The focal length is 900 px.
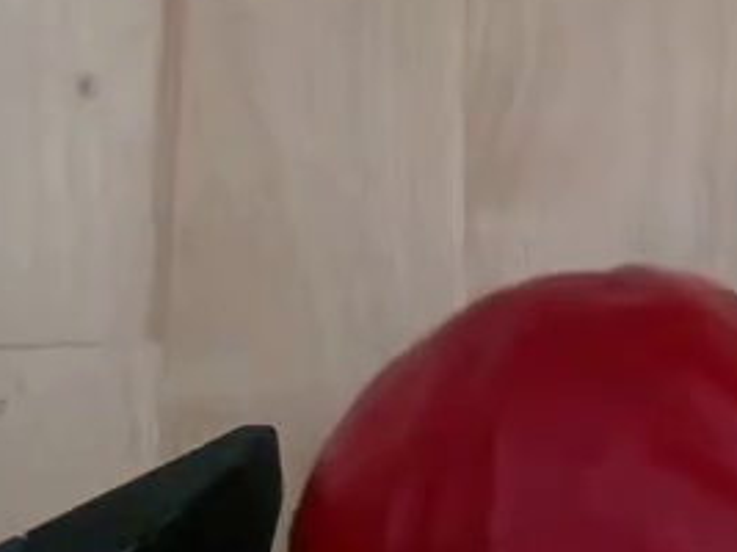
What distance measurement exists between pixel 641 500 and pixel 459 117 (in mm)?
83

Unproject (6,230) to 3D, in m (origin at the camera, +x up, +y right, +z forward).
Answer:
(0.007, -0.056, 0.152)

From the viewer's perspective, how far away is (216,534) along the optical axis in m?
0.091

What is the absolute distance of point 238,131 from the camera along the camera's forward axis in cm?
15.0

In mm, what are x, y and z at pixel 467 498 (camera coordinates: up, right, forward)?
(-20, 9, 78)

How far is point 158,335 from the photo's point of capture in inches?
5.68

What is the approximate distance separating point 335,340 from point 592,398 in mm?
65

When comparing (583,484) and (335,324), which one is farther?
(335,324)

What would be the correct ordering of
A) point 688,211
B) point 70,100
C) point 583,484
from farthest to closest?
point 70,100 > point 688,211 > point 583,484

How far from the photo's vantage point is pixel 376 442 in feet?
0.289

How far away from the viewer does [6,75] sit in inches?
6.23

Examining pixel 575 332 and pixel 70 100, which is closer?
pixel 575 332

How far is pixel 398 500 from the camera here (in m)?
0.082

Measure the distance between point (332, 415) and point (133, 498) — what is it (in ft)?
0.176

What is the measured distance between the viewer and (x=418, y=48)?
0.485ft

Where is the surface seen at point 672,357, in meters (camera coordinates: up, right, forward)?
(-0.008, 0.029, 0.082)

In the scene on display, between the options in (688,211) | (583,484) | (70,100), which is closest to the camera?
(583,484)

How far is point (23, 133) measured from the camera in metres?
0.155

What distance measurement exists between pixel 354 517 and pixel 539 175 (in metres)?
0.073

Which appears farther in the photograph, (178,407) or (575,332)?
(178,407)

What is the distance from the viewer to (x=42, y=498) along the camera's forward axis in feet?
0.465

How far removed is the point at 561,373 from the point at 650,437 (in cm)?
1.0
